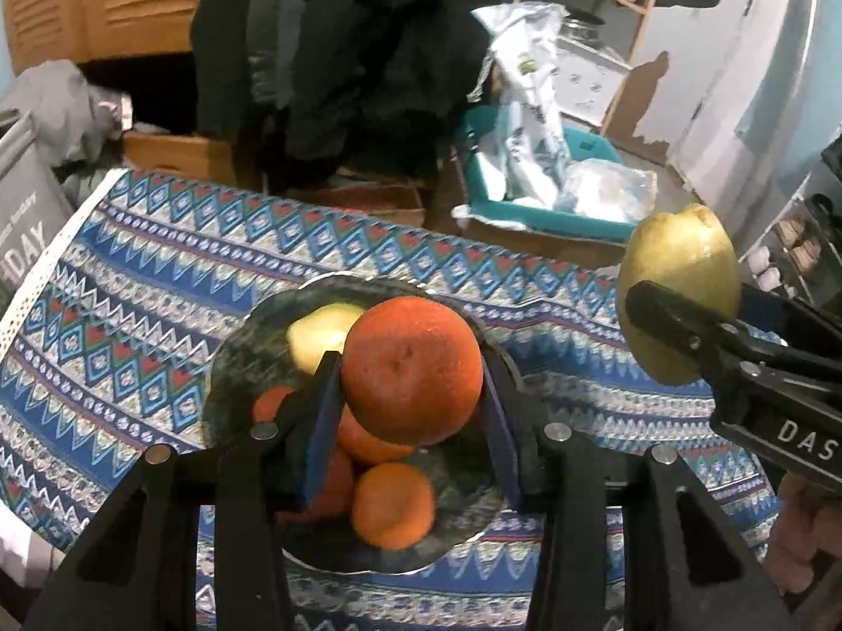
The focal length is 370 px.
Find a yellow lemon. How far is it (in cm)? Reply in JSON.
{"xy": [315, 341], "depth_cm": 27.0}
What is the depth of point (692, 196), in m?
1.462
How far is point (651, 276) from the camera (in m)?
0.125
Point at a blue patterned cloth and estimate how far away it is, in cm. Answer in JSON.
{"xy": [128, 317], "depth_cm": 28.7}
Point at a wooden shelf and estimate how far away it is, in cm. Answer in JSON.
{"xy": [626, 0], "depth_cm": 51.7}
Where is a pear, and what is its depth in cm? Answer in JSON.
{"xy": [680, 253], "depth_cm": 11.8}
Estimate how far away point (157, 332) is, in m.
0.290
